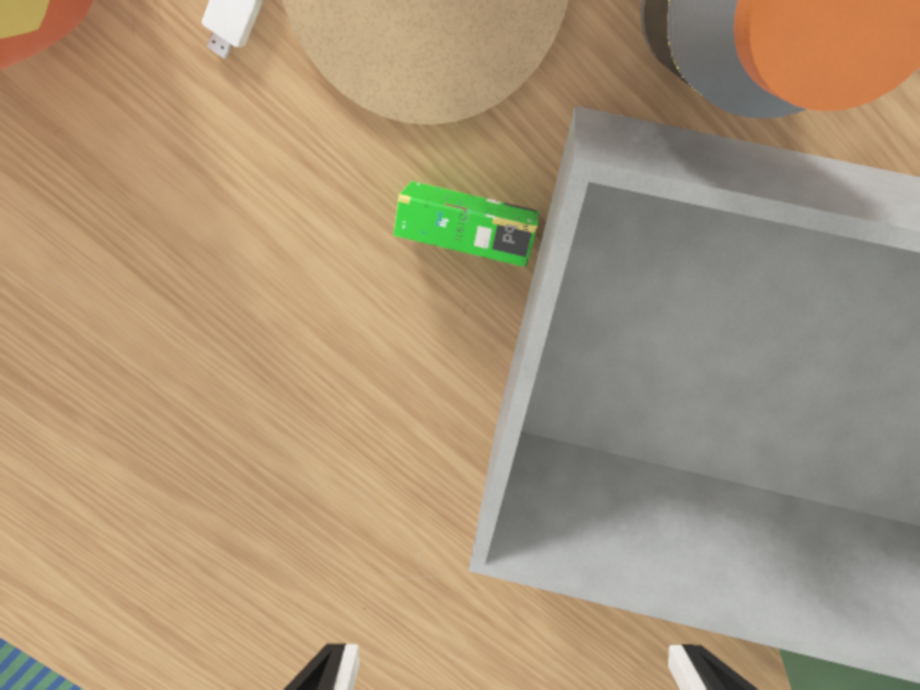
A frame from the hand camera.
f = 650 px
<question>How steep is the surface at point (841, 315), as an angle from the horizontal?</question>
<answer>Around 0°</answer>
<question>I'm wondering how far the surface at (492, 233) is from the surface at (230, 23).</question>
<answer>Around 0.122 meters</answer>
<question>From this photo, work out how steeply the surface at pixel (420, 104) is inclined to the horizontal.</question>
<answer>Around 0°</answer>
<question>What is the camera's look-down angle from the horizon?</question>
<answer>Around 61°</answer>
